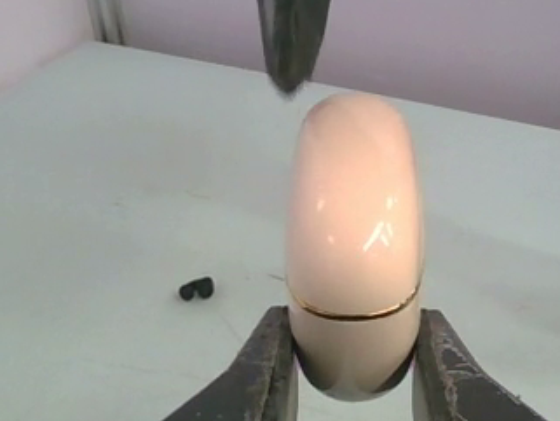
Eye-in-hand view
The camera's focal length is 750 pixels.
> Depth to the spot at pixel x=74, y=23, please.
988 millimetres.
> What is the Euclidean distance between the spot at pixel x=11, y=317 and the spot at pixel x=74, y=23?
509 millimetres.
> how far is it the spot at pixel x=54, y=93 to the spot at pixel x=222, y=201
302 millimetres.
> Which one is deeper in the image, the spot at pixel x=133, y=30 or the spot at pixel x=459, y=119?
The spot at pixel x=133, y=30.
